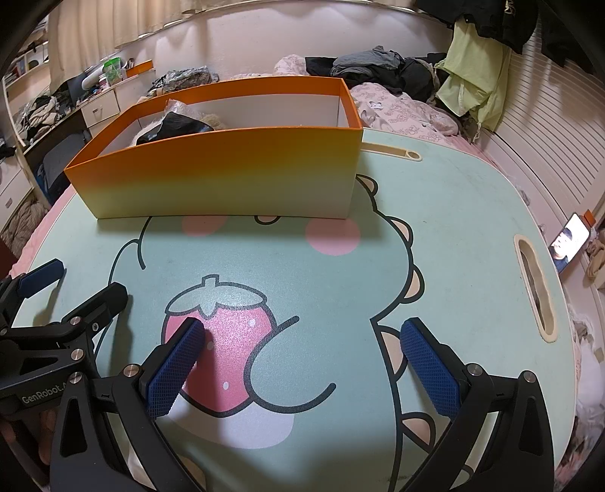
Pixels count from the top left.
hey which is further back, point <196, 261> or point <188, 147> Point <196, 261>, it's more distant.
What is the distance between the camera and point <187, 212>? It's roughly 0.154m from the lens.
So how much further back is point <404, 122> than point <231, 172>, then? 0.407m behind.
